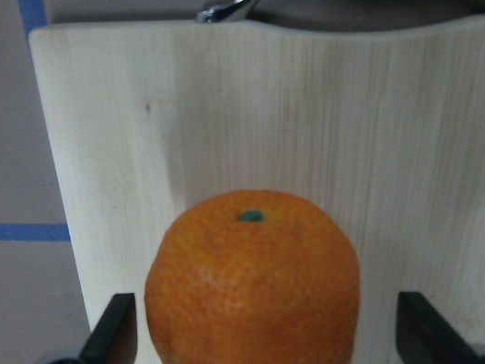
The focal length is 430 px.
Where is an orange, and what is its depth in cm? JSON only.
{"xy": [253, 280], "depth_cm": 11.9}
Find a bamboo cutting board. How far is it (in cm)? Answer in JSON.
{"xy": [390, 126], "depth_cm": 15.9}
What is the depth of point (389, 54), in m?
0.149
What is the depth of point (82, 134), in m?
0.178
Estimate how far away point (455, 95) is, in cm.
15.2
